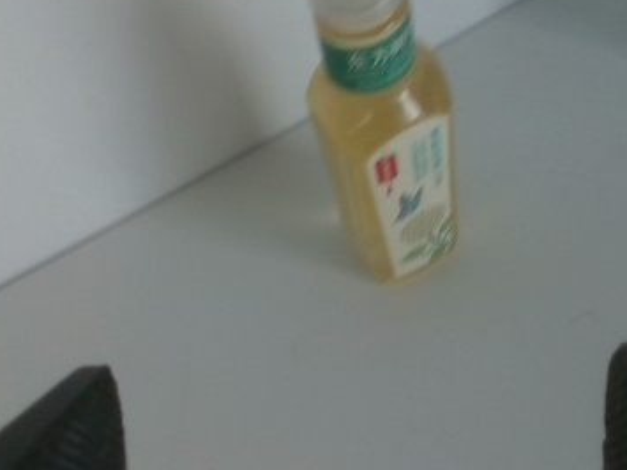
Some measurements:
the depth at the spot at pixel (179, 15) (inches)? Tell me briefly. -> The spot at pixel (179, 15) appears at a camera distance of 16.9in.
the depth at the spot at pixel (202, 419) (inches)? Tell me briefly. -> The spot at pixel (202, 419) appears at a camera distance of 17.6in.
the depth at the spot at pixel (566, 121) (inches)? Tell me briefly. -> The spot at pixel (566, 121) appears at a camera distance of 19.5in.
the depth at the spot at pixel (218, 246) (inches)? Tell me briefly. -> The spot at pixel (218, 246) appears at a camera distance of 20.0in.
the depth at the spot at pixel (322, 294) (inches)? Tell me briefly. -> The spot at pixel (322, 294) appears at a camera distance of 18.6in.
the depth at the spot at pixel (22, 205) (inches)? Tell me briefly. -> The spot at pixel (22, 205) appears at a camera distance of 19.1in.
